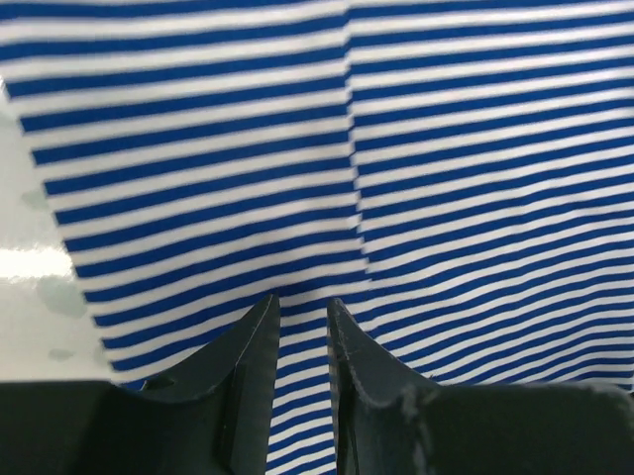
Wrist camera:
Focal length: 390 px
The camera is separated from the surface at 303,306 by 17.1 cm.
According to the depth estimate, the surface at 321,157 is 15.6 cm from the camera.
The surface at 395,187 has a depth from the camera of 16.9 cm.
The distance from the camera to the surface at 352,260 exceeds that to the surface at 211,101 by 3.4 cm.
